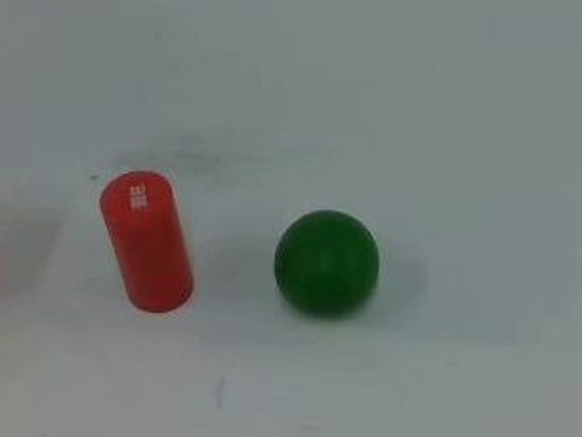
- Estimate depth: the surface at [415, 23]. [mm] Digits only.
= 612
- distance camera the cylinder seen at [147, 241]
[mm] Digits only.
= 458
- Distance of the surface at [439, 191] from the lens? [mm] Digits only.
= 528
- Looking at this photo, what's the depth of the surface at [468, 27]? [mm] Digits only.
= 607
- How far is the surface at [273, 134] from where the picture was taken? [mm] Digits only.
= 561
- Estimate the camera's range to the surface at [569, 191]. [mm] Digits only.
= 524
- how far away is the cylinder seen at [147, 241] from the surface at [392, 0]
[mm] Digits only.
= 237
